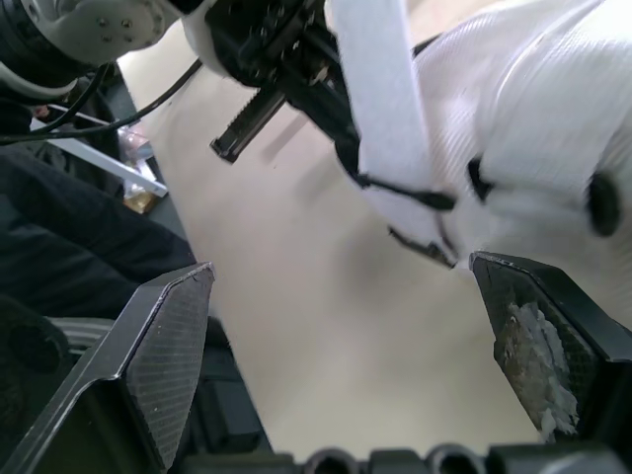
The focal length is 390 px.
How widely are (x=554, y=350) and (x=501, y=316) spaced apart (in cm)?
1.9

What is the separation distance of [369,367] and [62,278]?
1.950 feet

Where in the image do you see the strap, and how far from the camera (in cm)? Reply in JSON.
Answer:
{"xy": [380, 88], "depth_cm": 9.0}

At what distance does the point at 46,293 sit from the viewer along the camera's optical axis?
57.0 centimetres

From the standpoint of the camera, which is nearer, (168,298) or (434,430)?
(168,298)

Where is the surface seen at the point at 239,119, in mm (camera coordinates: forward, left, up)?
(187, 37, 58)

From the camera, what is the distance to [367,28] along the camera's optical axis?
8.3 cm

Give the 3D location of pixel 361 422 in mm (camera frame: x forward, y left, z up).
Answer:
(160, -19, -77)

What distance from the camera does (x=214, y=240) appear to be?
234mm

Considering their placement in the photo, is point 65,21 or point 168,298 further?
point 65,21

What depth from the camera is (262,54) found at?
152 millimetres

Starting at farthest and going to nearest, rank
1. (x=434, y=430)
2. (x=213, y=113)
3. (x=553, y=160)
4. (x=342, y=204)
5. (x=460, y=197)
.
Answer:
(x=213, y=113) → (x=342, y=204) → (x=434, y=430) → (x=460, y=197) → (x=553, y=160)

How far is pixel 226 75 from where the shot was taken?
176 millimetres

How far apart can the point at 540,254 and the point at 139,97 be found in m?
0.340

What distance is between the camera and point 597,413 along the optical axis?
0.198 ft

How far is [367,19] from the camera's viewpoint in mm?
82

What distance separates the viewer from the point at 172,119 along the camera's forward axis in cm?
29.8

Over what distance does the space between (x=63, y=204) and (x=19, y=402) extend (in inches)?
23.48
